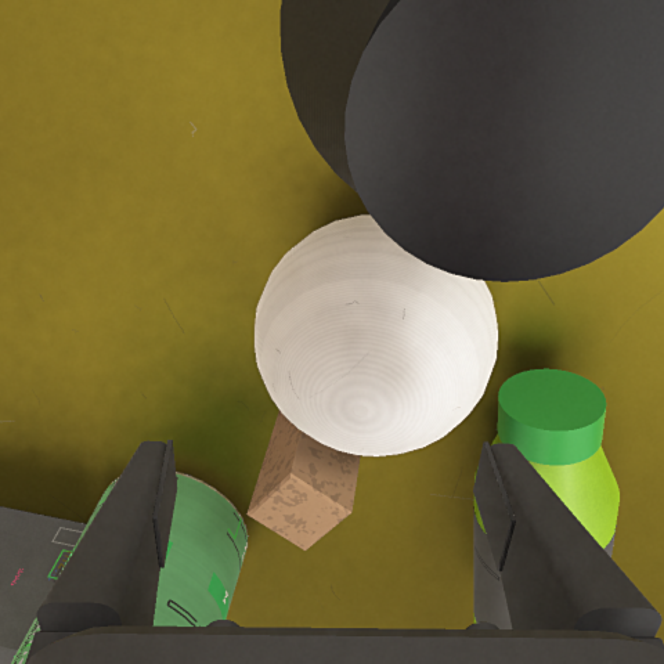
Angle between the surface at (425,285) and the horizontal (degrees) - 63 degrees
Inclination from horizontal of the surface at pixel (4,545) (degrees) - 90 degrees
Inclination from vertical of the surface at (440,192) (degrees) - 90 degrees
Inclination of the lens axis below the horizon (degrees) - 56 degrees
